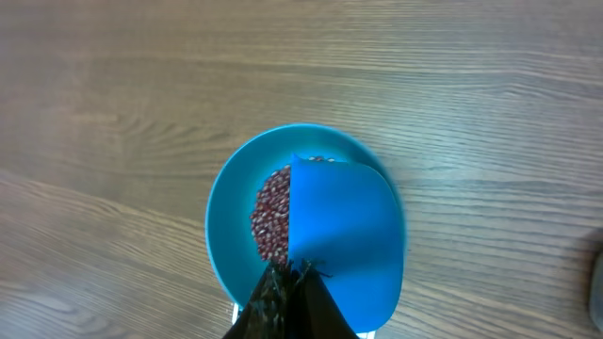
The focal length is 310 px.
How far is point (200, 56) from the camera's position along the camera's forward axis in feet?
1.34

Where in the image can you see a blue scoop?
[344,226]

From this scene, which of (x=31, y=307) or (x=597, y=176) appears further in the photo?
(x=31, y=307)

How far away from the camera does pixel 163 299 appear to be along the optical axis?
15.44 inches

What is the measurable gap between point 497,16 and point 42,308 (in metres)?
0.70

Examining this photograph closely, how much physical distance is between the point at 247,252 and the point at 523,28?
351 millimetres

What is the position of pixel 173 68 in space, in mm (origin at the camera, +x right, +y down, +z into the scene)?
(-172, -137, 419)

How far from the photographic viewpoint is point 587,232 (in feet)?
0.89

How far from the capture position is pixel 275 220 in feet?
0.97

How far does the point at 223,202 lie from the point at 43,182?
0.38 meters

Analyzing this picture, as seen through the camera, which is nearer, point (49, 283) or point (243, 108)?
point (243, 108)

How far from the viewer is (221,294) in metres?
0.37

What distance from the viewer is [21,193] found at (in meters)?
0.48

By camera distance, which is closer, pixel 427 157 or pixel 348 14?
pixel 427 157

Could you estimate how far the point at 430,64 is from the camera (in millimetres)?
322

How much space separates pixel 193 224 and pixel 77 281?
0.694 ft

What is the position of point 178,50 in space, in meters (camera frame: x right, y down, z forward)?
(-0.166, -0.162, 0.419)

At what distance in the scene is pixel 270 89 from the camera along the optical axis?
14.71 inches
